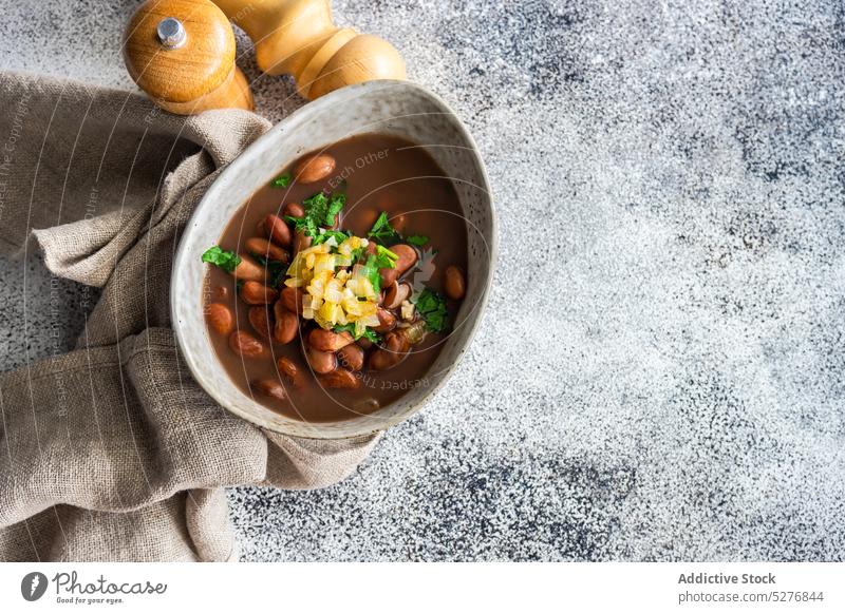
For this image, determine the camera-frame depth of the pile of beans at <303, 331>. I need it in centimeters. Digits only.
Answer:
54.6
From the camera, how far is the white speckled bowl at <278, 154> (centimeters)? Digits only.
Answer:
54.7
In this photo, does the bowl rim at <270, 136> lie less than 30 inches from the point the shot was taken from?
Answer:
yes
